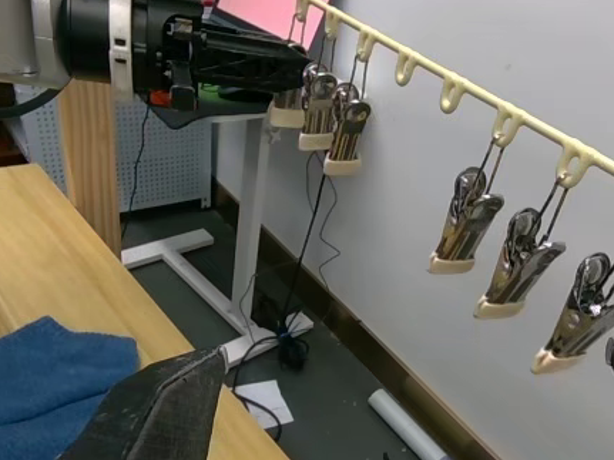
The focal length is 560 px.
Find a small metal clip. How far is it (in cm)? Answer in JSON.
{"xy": [589, 316], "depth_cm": 23.2}
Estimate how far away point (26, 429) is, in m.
0.342
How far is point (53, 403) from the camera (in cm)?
36.1
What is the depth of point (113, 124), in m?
0.554
